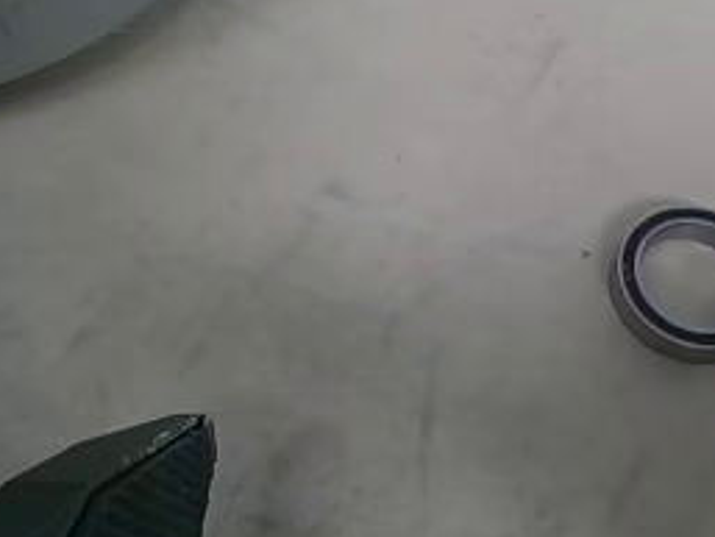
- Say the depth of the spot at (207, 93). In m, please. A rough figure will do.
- 0.14 m.
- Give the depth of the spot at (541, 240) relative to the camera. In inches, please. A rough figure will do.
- 5 in.
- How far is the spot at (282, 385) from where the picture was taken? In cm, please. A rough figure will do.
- 12 cm.
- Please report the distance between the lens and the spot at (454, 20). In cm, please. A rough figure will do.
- 15 cm.
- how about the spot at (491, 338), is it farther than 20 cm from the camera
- Nope.
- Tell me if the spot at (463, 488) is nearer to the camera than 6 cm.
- Nope.
